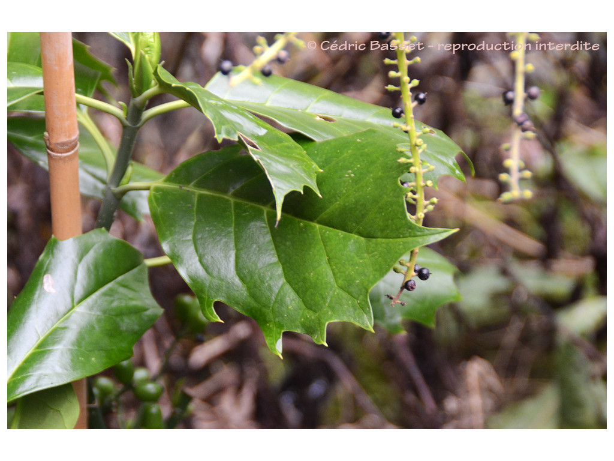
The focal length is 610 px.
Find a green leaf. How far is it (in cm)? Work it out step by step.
Pixel: (301, 242)
Endpoints: (161, 240), (451, 230)
Size in the image = √((451 − 161)² + (240 − 230)²) = 290 px
Real size ≈ 12.2 cm
Depth = focal length × real size ÷ size in the image = 610 × 12.2 ÷ 290 = 25.7 cm
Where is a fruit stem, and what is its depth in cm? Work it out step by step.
Pixel: (414, 150)
Endpoints: (399, 301), (403, 32)
Size in the image = √((403 − 399)² + (301 − 32)²) = 269 px
Real size ≈ 10.7 cm
Depth = focal length × real size ÷ size in the image = 610 × 10.7 ÷ 269 = 24.3 cm
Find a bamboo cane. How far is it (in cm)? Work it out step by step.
Pixel: (62, 152)
Endpoints: (56, 32), (83, 428)
Size in the image = √((83 − 56)² + (428 − 32)²) = 397 px
Real size ≈ 16.9 cm
Depth = focal length × real size ÷ size in the image = 610 × 16.9 ÷ 397 = 26.0 cm
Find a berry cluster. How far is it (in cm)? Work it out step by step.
Pixel: (518, 119)
Endpoints: (513, 199), (524, 32)
Size in the image = √((524 − 513)² + (199 − 32)²) = 167 px
Real size ≈ 6.8 cm
Depth = focal length × real size ÷ size in the image = 610 × 6.8 ÷ 167 = 24.8 cm
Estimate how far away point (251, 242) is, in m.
0.26
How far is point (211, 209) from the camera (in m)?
0.27
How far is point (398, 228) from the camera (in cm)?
23.4
